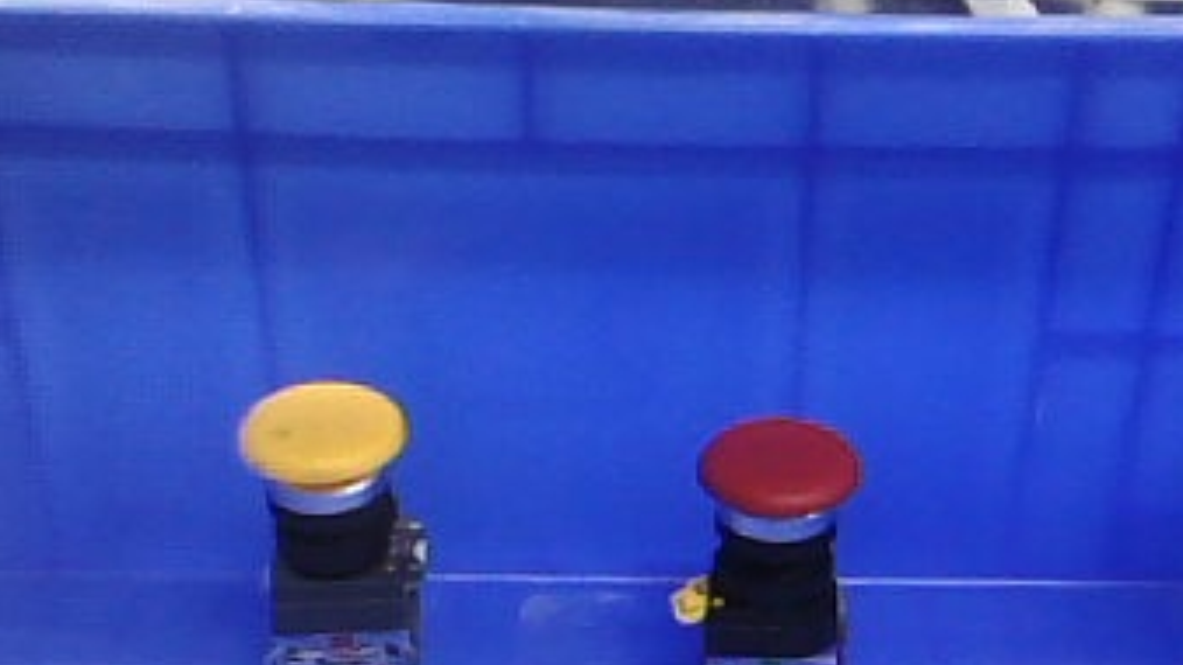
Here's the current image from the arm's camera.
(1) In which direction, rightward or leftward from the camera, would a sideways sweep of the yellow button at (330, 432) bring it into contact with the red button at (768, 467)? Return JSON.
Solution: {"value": "rightward"}
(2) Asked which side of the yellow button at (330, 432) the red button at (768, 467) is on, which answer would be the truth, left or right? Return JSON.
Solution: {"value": "right"}
